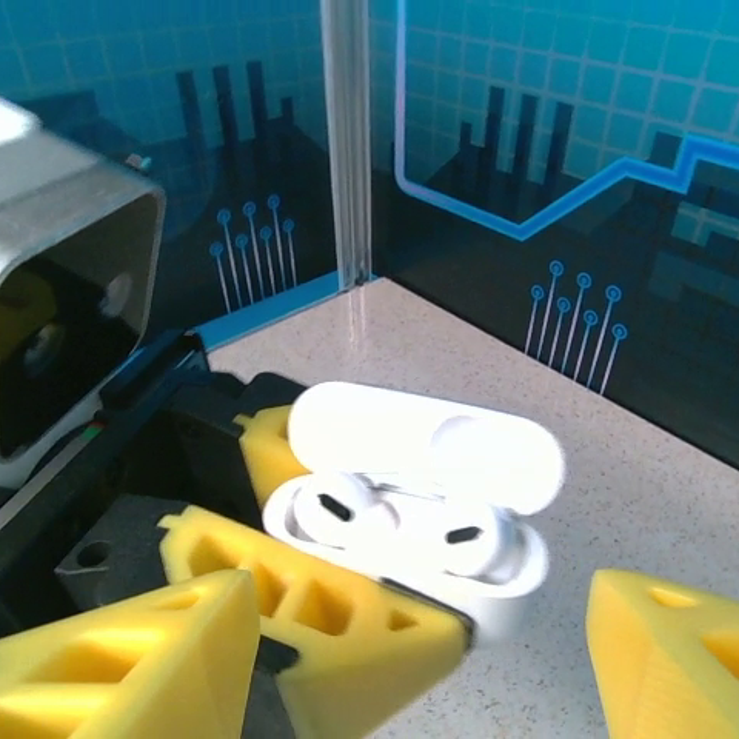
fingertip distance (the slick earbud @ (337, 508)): 4.2 centimetres.
